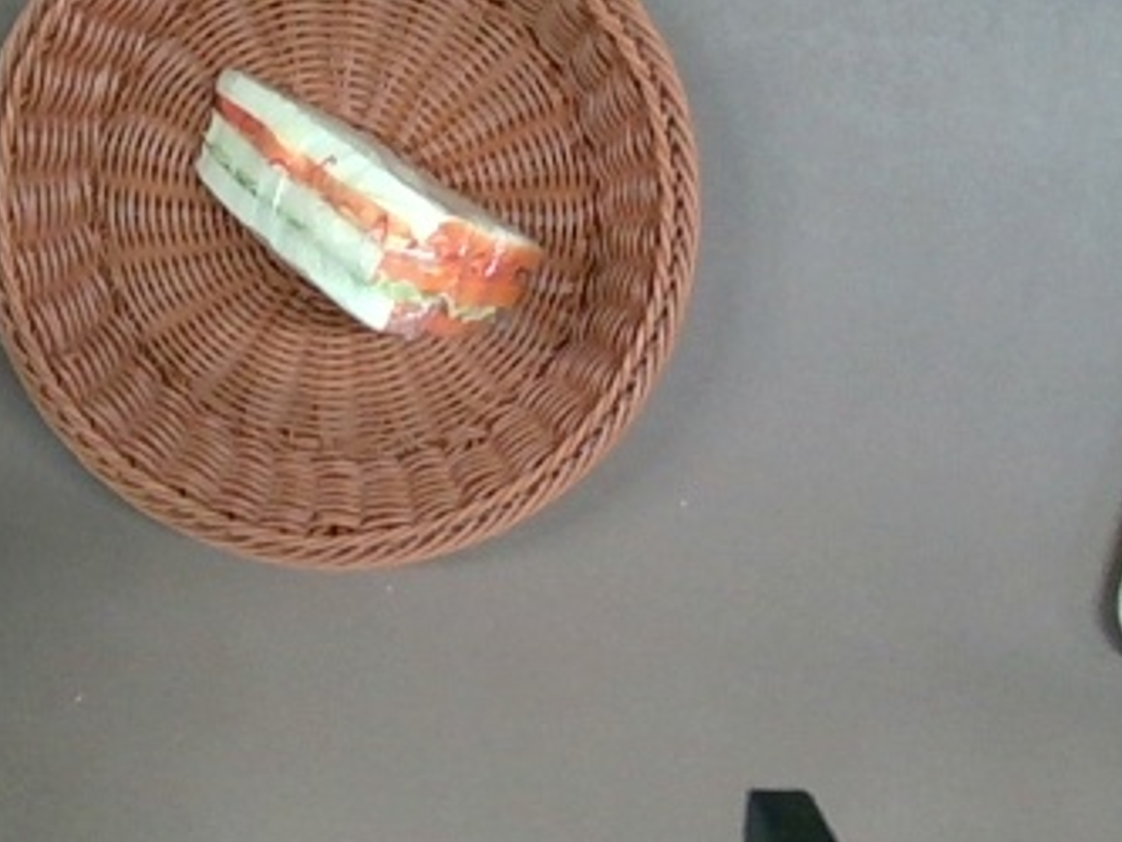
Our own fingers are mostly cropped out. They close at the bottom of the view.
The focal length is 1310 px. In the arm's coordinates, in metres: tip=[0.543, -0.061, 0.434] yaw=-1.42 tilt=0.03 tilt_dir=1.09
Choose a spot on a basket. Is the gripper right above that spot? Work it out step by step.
Basket: pixel (341, 449)
Spot straight below the gripper: (459, 370)
Error right in the image ≈ -0.052 m
Error up in the image ≈ -0.036 m
Image right, in the arm's axes = (cos(yaw), sin(yaw)) = (cos(-1.42), sin(-1.42)) = (0.150, -0.989)
Image up, in the arm's axes = (-sin(yaw), cos(yaw)) = (0.989, 0.150)
Move = error right × image right + error up × image up = -0.052 × (0.150, -0.989) + (-0.036) × (0.989, 0.150) = (-0.043, 0.046) m
Target = tip + move = (0.543, -0.061) + (-0.043, 0.046) = (0.500, -0.015) m
Length of the move = √((-0.043)² + 0.046²) = 0.063 m
Lined up (within 0.02 m)? 0.063 ≥ 0.02, so no
